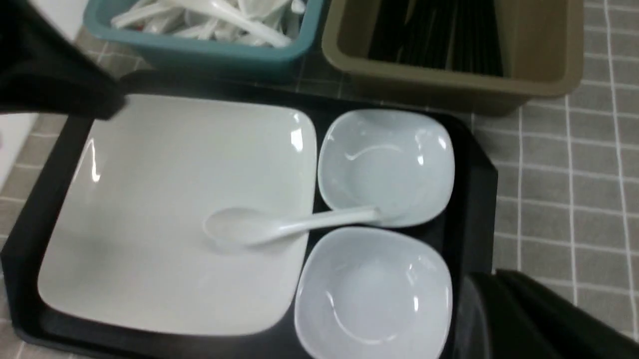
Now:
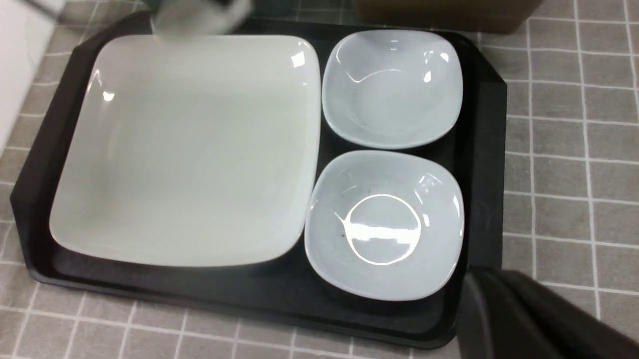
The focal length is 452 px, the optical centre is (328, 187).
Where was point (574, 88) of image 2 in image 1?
[562, 174]
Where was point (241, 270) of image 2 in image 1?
[228, 342]
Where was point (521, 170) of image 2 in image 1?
[509, 252]
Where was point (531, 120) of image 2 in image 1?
[520, 203]
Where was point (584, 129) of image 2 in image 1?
[570, 215]
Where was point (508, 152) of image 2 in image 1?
[497, 233]
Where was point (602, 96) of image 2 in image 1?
[589, 184]
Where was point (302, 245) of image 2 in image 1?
[291, 315]
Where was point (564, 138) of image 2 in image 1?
[551, 222]
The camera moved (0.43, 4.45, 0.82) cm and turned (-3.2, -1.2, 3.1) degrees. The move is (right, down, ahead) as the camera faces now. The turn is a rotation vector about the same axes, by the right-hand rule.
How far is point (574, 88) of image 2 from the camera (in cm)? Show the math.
Match in image 1: (562, 174)
Lens distortion: small
Corrected for the turn = (562, 174) rotated by (3.2, 1.2, -3.1) degrees = (573, 135)
Disparity in y = 135 - 88 = 47 px
Pixels from centre = 135 - 187 = -52 px
Depth = (focal length * move down - pixels from centre * move ahead) / disparity = (452 * 4.45 - (-52) * 0.82) / 47 = (2011.4 - (-42.64)) / 47 = 2054.04 / 47 = 43.7 cm
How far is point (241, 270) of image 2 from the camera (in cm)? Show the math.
Match in image 1: (228, 342)
Lens distortion: small
Corrected for the turn = (228, 342) rotated by (3.2, 1.2, -3.1) degrees = (247, 318)
Disparity in y = 318 - 270 = 48 px
Pixels from centre = 318 - 187 = 131 px
Depth = (focal length * move down - pixels from centre * move ahead) / disparity = (452 * 4.45 - 131 * 0.82) / 48 = (2011.4 - 107.42) / 48 = 1903.98 / 48 = 39.7 cm
